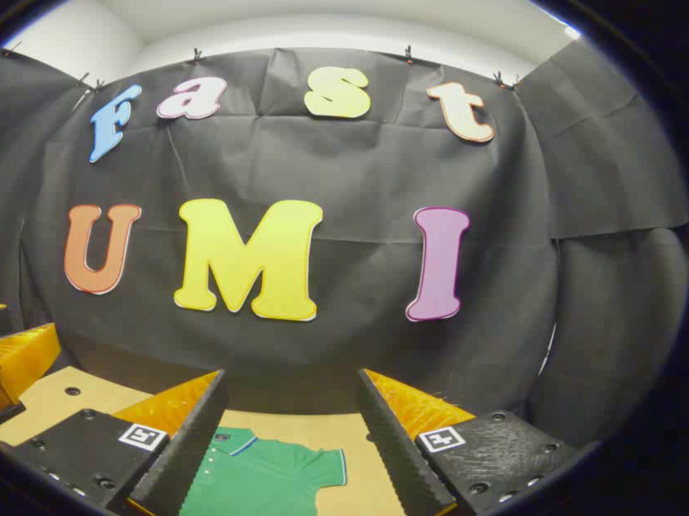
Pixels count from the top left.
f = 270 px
Question: What's the camera's distance to pixel (x=247, y=419)?
Answer: That's 55.3 centimeters.

Question: depth of pixel (x=376, y=344)
Answer: That's 61.3 centimeters.

Question: what depth is pixel (x=185, y=227) at
Answer: It's roughly 56.2 centimeters from the lens.

Question: Estimate depth: pixel (x=487, y=396).
Answer: I'd estimate 61.2 centimeters.

Question: Please tell me the depth of pixel (x=237, y=106) as seen from the camera.
Answer: 62.4 centimeters.

